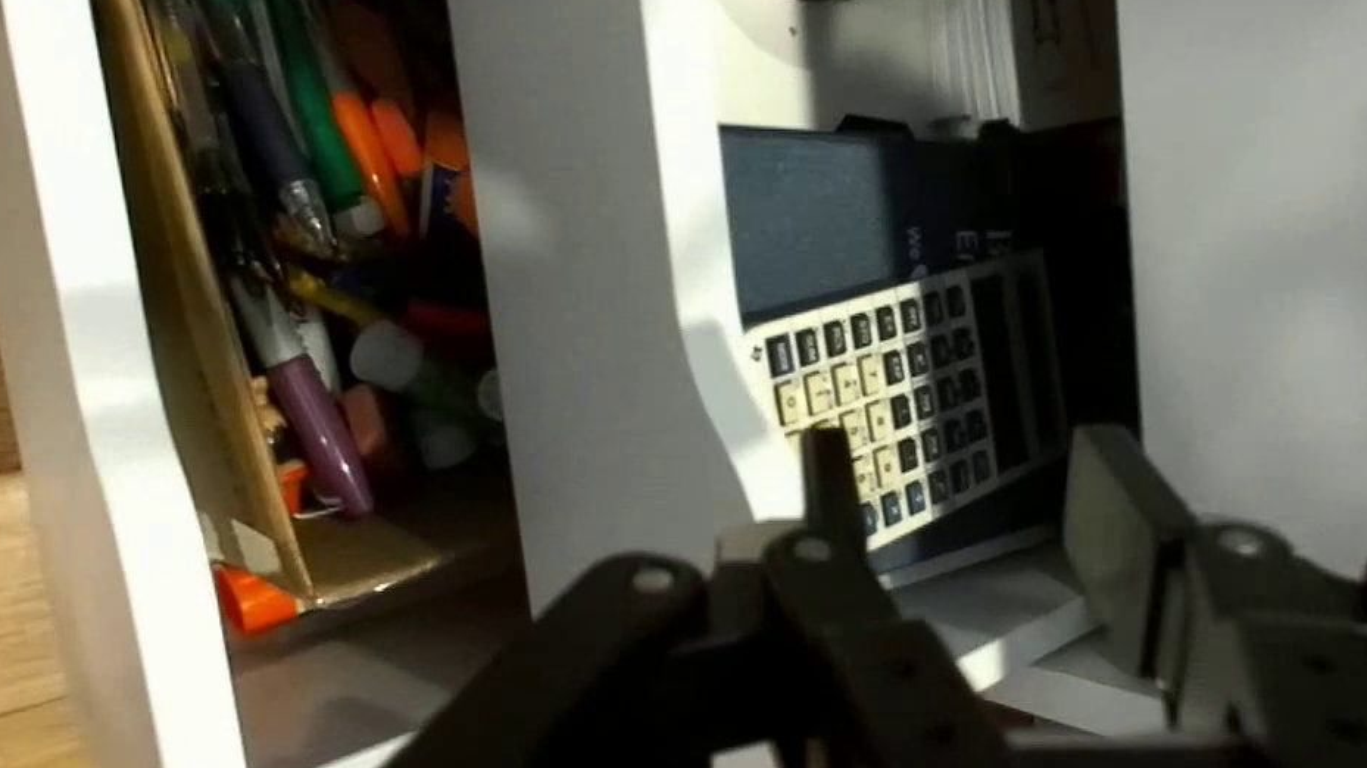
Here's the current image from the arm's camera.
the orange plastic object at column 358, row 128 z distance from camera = 0.351 metres
